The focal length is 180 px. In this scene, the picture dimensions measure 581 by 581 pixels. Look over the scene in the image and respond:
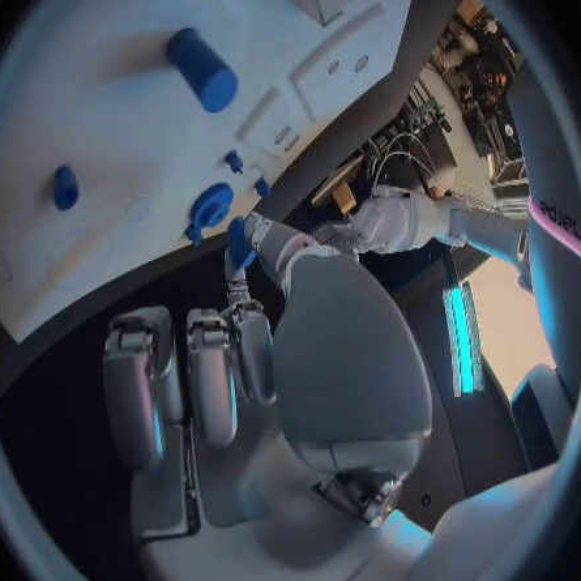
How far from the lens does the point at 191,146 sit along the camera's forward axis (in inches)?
4.23

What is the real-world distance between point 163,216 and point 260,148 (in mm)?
121

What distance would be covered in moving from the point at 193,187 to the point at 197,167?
0.078ft

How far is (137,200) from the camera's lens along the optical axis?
0.101m

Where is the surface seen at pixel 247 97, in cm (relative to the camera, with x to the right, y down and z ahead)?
(-3.2, -12.4, 10.5)

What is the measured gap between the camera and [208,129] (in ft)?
0.348

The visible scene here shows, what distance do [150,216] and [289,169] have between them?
0.252 metres

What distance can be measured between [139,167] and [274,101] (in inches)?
4.74

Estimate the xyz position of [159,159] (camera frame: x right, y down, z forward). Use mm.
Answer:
(-93, -76, 91)

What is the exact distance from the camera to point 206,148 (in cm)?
12.2

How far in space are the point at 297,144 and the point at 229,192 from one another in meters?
0.119

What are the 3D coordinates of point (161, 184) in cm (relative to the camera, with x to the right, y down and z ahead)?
(-10.7, -7.2, 11.2)

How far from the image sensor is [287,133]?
0.182m

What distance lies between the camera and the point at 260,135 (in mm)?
152

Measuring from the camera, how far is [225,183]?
0.623 ft

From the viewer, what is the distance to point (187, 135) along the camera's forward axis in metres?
0.094

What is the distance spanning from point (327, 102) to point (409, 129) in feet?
2.071

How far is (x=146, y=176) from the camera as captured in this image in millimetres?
92
